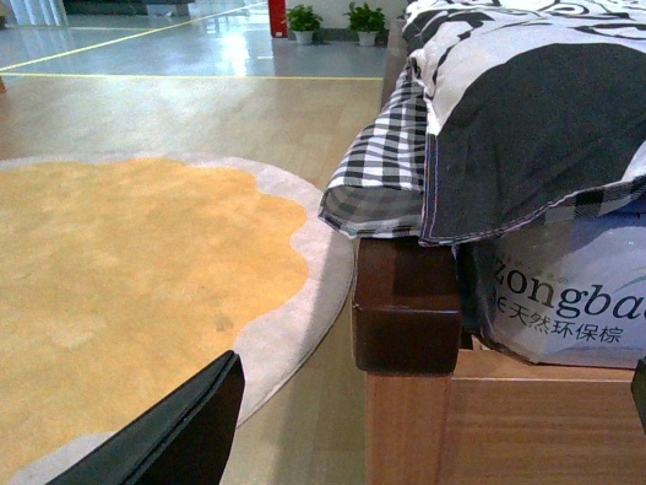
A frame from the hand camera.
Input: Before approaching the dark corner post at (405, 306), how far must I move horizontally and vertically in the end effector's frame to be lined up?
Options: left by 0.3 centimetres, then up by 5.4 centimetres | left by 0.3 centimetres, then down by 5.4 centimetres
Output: left by 0.3 centimetres, then down by 5.4 centimetres
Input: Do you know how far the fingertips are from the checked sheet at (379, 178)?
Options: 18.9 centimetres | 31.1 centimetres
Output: 18.9 centimetres
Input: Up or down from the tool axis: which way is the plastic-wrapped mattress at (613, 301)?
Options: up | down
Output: down
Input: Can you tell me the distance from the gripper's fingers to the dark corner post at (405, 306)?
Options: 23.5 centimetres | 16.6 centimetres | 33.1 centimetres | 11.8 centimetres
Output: 11.8 centimetres
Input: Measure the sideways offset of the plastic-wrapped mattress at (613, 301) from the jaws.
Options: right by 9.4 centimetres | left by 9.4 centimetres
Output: right by 9.4 centimetres
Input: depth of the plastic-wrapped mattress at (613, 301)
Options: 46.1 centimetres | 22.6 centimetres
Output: 22.6 centimetres
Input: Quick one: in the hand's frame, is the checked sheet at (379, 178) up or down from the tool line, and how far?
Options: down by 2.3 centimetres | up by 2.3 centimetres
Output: down by 2.3 centimetres
